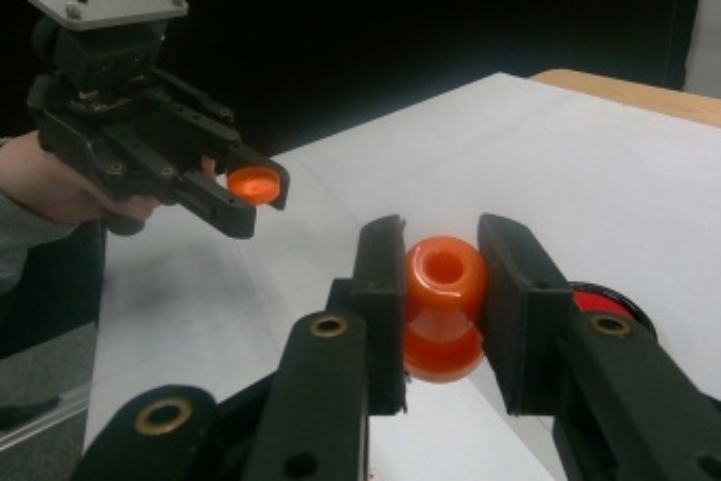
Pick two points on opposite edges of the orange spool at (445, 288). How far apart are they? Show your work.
Actual span: about 3.0 cm
Endpoints: (443, 381), (447, 238)
Span in the image = sqrt((447 - 443)^2 + (381 - 238)^2) = 143 px
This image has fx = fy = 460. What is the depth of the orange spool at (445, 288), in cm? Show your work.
Depth = focal length * actual span / span in the image = 460 * 3.0 / 143 = 9.7 cm
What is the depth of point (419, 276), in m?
0.092
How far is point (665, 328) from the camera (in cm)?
22.5
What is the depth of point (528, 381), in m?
0.077
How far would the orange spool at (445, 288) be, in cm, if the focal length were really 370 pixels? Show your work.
Depth = focal length * actual span / span in the image = 370 * 3.0 / 143 = 7.8 cm
